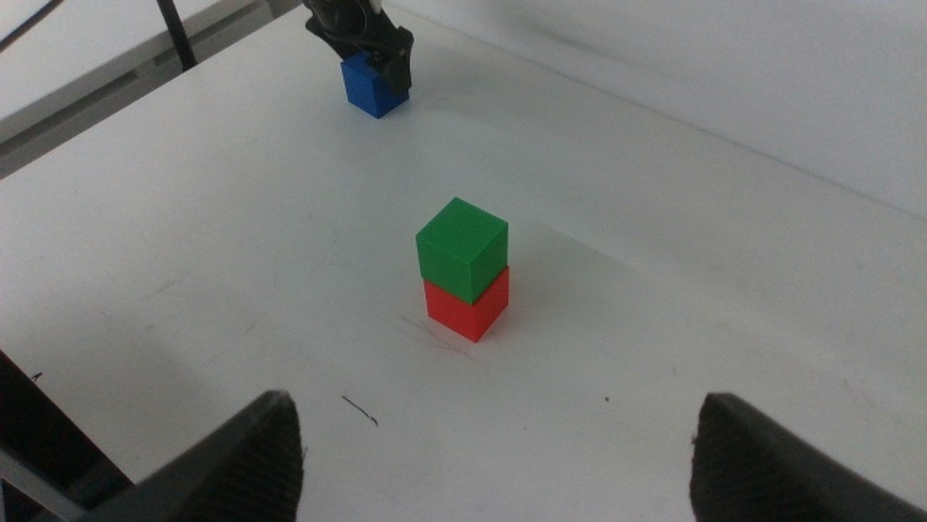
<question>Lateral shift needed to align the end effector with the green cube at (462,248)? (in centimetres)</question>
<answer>left by 0.7 cm</answer>
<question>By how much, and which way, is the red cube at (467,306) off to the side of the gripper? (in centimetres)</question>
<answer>left by 0.3 cm</answer>
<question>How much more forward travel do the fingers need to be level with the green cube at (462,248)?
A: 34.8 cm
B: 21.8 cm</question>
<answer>A: 34.8 cm</answer>
